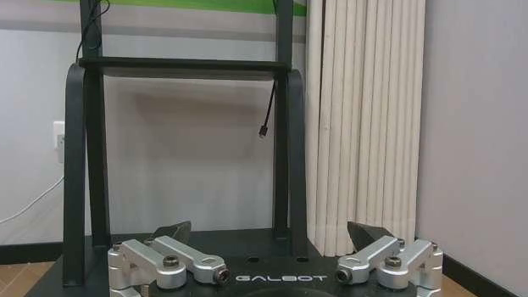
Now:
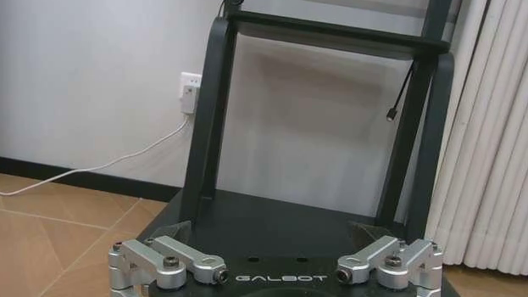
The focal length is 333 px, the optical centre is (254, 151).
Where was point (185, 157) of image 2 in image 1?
hidden
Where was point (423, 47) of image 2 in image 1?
[274, 68]
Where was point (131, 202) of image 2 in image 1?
[16, 270]
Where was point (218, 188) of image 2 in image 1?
[113, 233]
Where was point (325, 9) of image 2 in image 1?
[188, 43]
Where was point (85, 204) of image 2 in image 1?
out of view
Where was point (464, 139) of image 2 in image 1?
[330, 142]
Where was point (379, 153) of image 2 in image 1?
[266, 167]
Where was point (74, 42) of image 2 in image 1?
out of view
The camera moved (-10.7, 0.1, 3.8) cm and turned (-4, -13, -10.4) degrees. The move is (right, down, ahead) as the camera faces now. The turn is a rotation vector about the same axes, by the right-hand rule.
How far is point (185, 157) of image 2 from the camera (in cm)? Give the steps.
Match in image 1: hidden, so can't triangulate
Depth ≈ 107.9 cm
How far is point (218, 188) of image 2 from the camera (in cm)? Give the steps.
Match in image 1: (113, 233)
Lens distortion: small
Corrected for the turn = (113, 233) rotated by (4, 13, 10.4) degrees = (187, 186)
Parallax in x = 187 − 218 = -31 px
Pixels from centre = 187 − 254 = -67 px
Depth = (focal length × move right − pixels from centre × move ahead) / parallax = (333 × (-10.7) − (-67) × 3.8) / (-31) = (-3563.1 − (-254.6)) / (-31) = -3308.5 / (-31) = 106.7 cm
